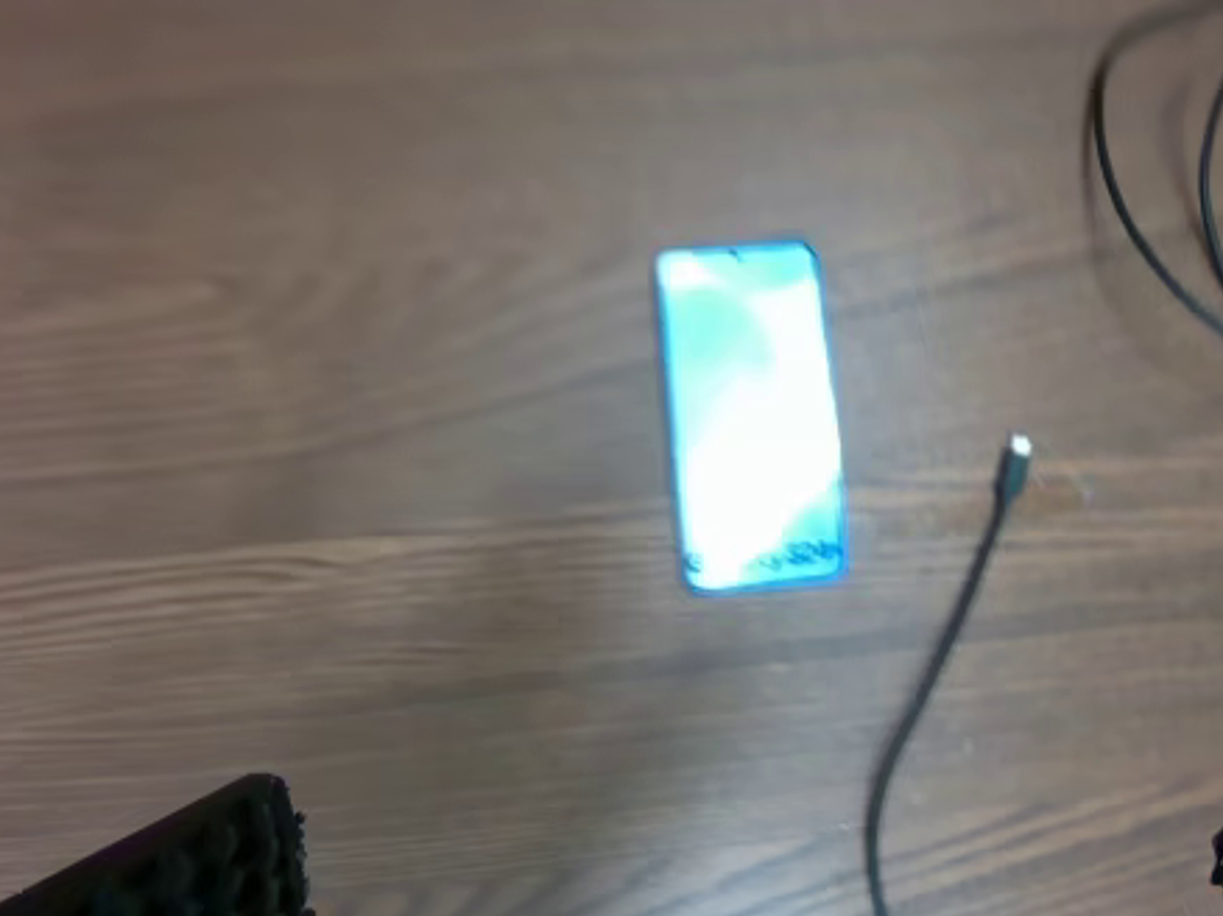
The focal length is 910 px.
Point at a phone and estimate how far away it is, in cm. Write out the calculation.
Location: (741, 294)
Endpoints: (737, 246), (767, 586)
Span in the image = sqrt((767 - 737)^2 + (586 - 246)^2) = 341 px
Actual span: about 15.8 cm
Depth = focal length * actual span / span in the image = 910 * 15.8 / 341 = 42.2 cm
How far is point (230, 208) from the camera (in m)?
0.410
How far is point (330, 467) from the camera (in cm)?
40.9
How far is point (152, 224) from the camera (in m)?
0.407
